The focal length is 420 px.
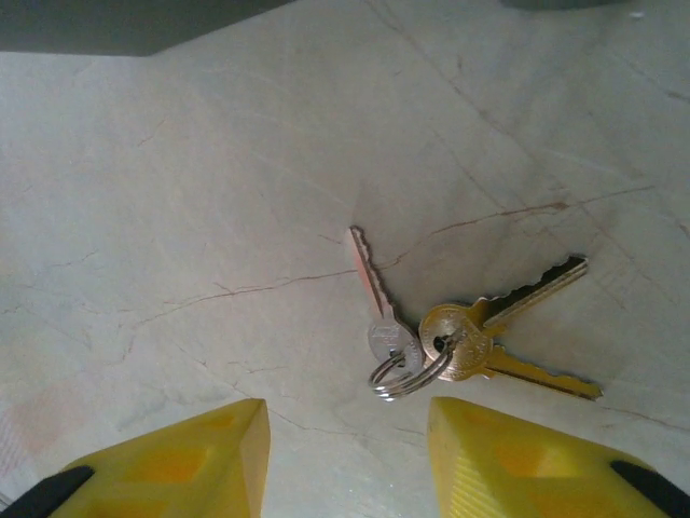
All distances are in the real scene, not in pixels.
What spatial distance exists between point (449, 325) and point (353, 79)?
58 millimetres

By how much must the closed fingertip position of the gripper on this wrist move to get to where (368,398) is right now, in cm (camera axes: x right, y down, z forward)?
(0.7, 0.5, 2.9)

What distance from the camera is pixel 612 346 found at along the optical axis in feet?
0.272

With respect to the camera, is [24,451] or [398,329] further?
[24,451]

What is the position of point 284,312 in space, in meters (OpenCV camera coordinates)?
(-0.017, 0.015, 0.126)

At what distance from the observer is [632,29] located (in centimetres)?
6.5

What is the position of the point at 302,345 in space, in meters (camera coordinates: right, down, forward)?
(-0.011, 0.026, 0.127)

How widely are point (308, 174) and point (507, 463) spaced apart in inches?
2.92

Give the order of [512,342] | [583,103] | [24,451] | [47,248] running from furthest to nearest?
1. [24,451]
2. [47,248]
3. [512,342]
4. [583,103]

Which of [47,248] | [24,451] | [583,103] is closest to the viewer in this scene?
[583,103]

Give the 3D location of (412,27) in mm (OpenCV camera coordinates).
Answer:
(14, -45, 81)

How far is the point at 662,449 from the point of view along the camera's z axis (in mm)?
85

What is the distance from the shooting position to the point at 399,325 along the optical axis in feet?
0.348

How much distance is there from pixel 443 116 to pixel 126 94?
0.321 ft

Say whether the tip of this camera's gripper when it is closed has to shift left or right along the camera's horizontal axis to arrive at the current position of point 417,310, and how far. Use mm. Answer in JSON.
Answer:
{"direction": "right", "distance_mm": 17}

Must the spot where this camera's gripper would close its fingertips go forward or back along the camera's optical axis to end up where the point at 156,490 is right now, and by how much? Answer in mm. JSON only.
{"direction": "back", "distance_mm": 34}

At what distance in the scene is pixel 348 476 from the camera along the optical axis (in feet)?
0.456

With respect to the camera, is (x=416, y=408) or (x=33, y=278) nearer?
(x=416, y=408)

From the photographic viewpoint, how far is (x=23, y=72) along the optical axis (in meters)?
0.150

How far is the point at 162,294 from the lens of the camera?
6.12 inches

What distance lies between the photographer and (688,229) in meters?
0.070

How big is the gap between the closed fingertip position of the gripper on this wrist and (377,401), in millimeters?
29

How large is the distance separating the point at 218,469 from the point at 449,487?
0.042 meters

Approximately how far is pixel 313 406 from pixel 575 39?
11.6 cm

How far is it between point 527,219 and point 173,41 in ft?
0.324

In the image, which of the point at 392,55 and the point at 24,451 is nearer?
the point at 392,55

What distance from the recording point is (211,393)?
16.2 centimetres
